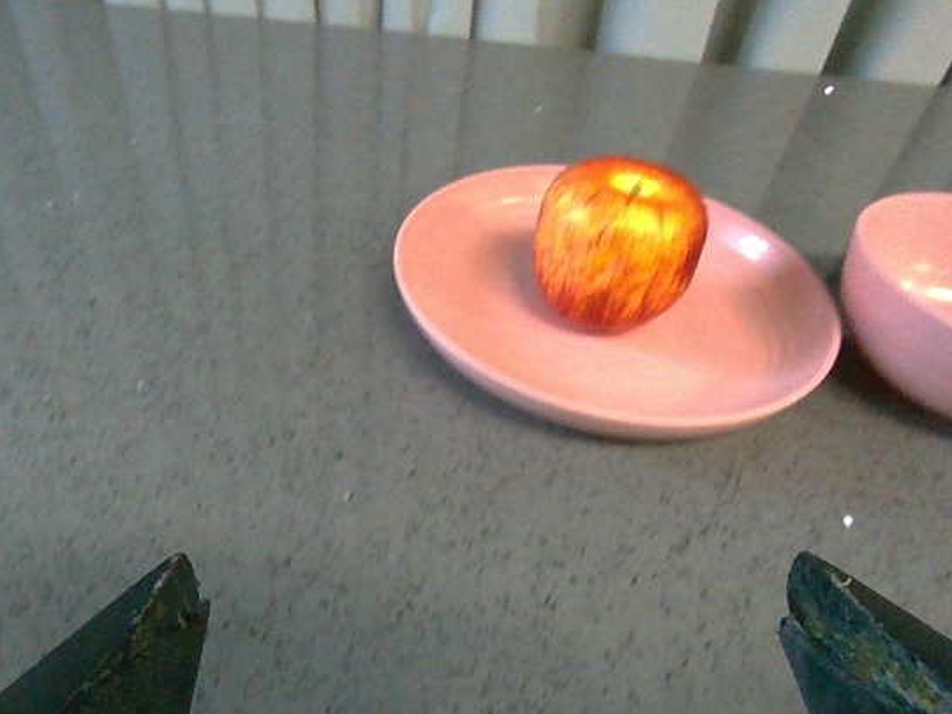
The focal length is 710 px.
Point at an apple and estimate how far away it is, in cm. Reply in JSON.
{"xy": [623, 221], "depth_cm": 26.9}
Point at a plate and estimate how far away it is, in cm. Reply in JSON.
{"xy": [748, 342], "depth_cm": 31.6}
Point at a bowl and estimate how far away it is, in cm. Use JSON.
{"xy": [914, 260], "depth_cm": 33.5}
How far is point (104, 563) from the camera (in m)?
0.221
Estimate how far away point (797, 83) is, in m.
0.603
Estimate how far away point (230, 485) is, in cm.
24.6
